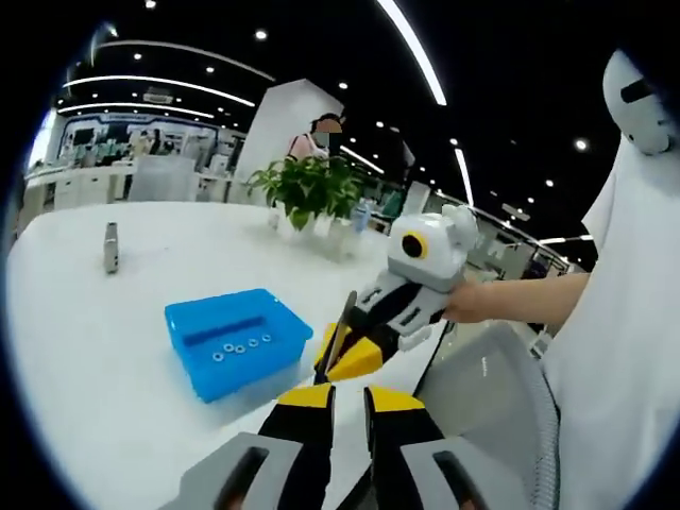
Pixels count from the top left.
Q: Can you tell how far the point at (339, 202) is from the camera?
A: about 71.3 cm
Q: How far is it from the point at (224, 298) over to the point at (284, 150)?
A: about 280.8 cm
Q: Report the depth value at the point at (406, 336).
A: about 17.8 cm
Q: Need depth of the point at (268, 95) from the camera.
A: about 250.1 cm
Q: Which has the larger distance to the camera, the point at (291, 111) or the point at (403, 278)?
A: the point at (291, 111)
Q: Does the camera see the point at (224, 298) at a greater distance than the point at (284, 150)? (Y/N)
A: N
